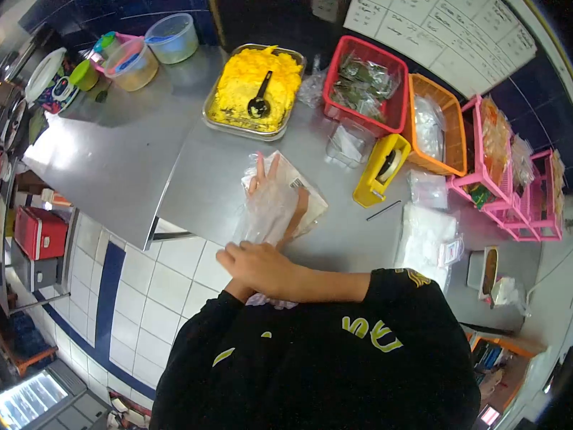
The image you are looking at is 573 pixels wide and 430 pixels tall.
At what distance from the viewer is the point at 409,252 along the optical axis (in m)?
0.535

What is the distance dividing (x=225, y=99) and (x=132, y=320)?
1742mm

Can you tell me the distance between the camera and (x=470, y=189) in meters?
0.528

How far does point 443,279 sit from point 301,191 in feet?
1.745

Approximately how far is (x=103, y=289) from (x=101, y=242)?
1.353ft

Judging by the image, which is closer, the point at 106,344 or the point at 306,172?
the point at 306,172

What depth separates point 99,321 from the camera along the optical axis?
4.105 ft

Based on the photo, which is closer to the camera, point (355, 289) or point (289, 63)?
point (355, 289)

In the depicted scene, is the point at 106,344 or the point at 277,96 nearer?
the point at 277,96

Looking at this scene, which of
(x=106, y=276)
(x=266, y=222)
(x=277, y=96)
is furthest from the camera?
(x=106, y=276)

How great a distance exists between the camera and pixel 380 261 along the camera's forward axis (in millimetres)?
562

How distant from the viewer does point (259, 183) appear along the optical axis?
0.410 m

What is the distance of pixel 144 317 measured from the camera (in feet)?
4.232

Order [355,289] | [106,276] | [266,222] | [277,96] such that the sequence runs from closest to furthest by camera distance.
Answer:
[355,289]
[266,222]
[277,96]
[106,276]

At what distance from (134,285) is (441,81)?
2.036m

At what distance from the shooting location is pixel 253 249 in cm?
29.6

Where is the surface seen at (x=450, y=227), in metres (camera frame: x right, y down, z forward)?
(0.512, 0.040, 0.546)

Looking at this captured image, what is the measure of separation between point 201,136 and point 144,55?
37.6cm

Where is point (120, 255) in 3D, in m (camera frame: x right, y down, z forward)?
(-1.201, 0.304, 1.252)

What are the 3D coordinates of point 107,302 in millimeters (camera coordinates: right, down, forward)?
(-1454, 738, 1261)

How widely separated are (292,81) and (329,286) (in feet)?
1.542

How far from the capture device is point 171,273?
4.372 feet

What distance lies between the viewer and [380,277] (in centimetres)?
31.6
